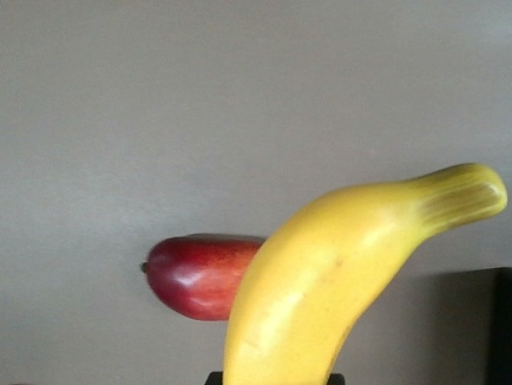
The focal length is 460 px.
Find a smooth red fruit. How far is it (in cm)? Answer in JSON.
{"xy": [196, 271], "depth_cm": 33.5}
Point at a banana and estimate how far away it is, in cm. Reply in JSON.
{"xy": [316, 274], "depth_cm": 12.8}
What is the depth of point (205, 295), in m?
0.34
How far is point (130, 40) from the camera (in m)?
0.38
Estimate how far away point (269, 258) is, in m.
0.14
